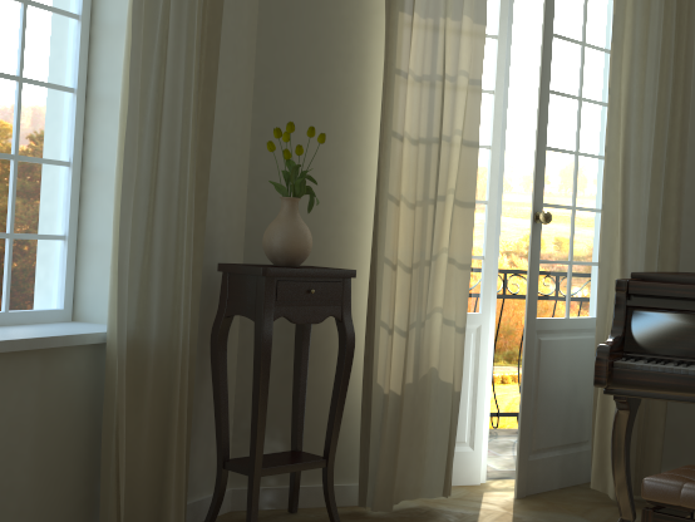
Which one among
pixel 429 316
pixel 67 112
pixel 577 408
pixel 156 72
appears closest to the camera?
pixel 156 72

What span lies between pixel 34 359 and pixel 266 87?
5.71ft

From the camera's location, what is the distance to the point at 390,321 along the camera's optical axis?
5.09 meters

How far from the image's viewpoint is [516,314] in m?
13.2

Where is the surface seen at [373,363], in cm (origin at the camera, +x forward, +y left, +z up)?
(508, -12, -46)

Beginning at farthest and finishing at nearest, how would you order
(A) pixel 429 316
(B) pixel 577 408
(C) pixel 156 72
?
(B) pixel 577 408 → (A) pixel 429 316 → (C) pixel 156 72

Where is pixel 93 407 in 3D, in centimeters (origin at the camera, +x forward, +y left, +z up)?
(424, 93, -54)

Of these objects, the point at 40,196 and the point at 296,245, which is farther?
the point at 296,245

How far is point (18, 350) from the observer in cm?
382

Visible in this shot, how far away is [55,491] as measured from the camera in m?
4.10

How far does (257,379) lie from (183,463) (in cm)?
43

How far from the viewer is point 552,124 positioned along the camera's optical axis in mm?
5618

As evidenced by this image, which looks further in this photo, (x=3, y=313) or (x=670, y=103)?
(x=670, y=103)

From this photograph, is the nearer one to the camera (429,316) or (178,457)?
(178,457)

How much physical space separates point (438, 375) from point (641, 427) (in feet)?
3.81

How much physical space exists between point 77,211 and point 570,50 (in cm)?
265

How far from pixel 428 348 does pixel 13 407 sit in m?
2.05

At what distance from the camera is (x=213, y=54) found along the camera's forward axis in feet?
14.6

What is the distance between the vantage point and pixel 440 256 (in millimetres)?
5293

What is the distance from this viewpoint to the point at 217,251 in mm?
4898

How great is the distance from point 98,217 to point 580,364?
2699 millimetres

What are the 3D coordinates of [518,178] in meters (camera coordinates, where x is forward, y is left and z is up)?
(13.20, -2.05, 0.99)

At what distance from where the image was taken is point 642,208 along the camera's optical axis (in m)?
5.46
